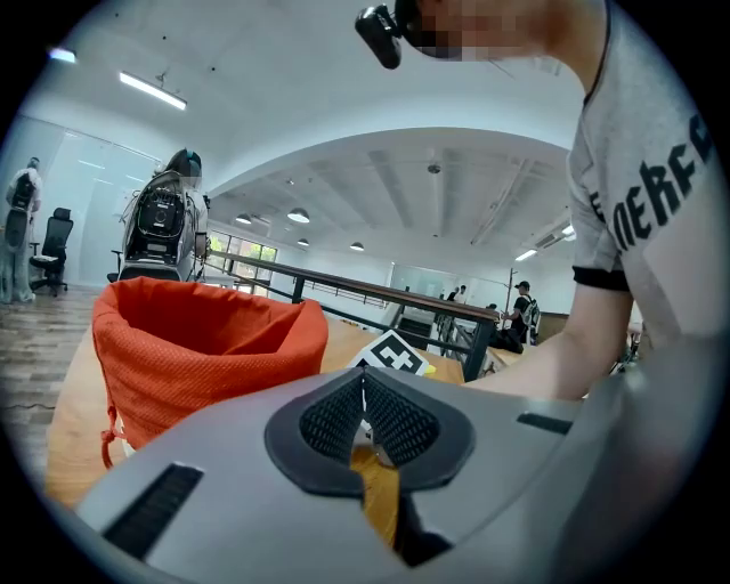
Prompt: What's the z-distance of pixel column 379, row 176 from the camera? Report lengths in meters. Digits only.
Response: 3.00

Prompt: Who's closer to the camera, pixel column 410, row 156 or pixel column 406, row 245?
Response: pixel column 410, row 156

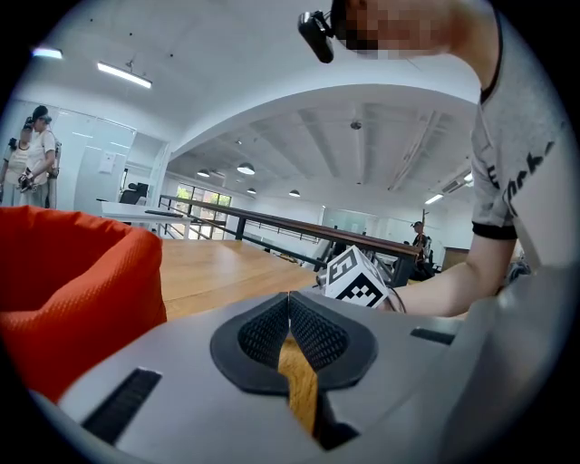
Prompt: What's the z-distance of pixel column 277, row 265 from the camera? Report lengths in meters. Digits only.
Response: 0.66

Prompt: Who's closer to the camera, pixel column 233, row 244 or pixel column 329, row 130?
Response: pixel column 233, row 244

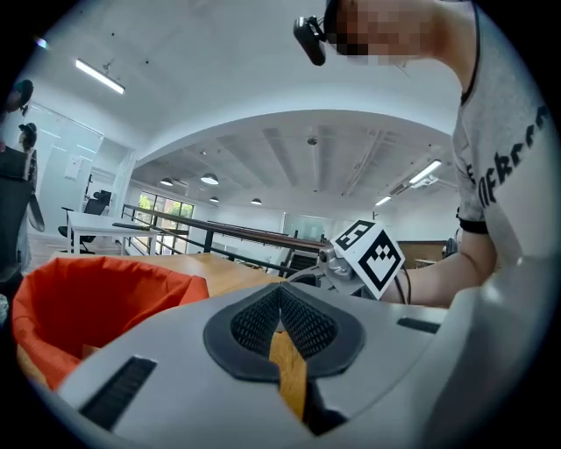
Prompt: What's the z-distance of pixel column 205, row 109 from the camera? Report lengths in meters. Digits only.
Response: 1.44

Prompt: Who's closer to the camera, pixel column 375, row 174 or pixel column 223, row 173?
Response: pixel column 375, row 174

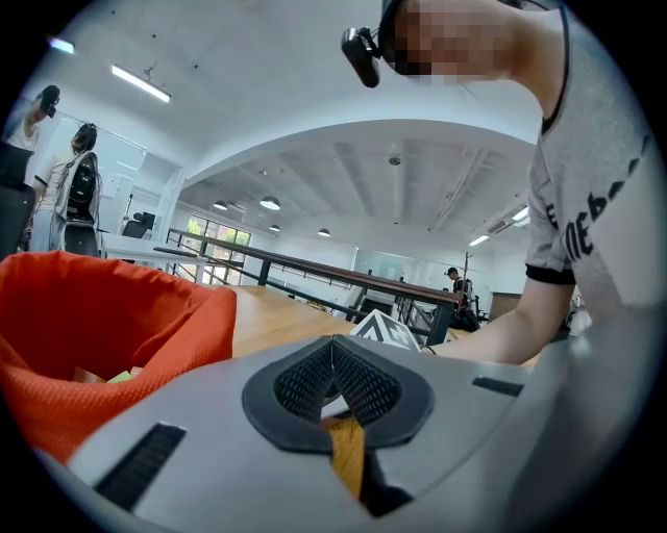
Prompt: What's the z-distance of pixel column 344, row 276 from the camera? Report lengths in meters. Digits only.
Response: 0.89

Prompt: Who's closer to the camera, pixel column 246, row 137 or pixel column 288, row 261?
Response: pixel column 288, row 261

